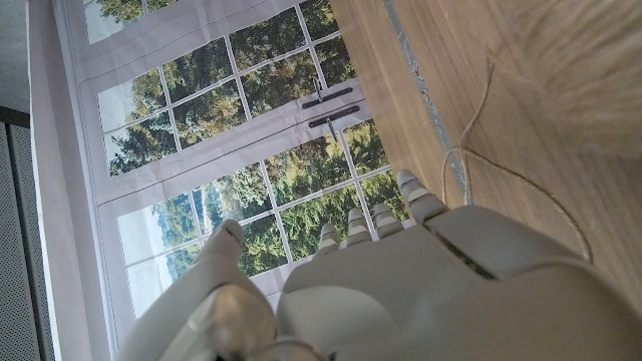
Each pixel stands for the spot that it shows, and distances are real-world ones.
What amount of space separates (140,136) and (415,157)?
2.203 ft

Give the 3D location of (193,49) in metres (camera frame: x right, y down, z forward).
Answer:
(-0.331, -0.337, 0.600)

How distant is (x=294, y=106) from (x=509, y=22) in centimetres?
45.2

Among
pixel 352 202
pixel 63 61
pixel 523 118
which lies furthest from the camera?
pixel 63 61

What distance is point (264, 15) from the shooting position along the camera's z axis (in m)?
0.59

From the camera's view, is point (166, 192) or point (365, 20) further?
point (166, 192)

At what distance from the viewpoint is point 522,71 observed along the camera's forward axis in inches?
5.32

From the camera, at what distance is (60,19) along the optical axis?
676mm

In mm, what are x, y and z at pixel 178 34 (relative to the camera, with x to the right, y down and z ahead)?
(-379, -382, 612)

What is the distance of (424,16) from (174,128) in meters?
0.60

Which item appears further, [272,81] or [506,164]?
[272,81]

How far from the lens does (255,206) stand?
533 mm

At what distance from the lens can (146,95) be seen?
0.61 m

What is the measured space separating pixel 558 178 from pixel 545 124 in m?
0.03

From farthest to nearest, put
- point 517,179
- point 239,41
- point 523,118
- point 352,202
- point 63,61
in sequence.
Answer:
point 63,61
point 239,41
point 352,202
point 517,179
point 523,118

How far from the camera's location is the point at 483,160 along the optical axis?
19.5 cm

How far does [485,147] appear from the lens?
0.19 m

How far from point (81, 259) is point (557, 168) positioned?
34.84 inches

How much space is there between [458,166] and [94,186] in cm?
81.6

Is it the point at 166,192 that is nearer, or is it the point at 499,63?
the point at 499,63

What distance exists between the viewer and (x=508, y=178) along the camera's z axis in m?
0.17

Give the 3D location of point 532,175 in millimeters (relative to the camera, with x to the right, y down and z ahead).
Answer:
(147, -6, 152)

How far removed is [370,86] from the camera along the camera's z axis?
0.45 metres
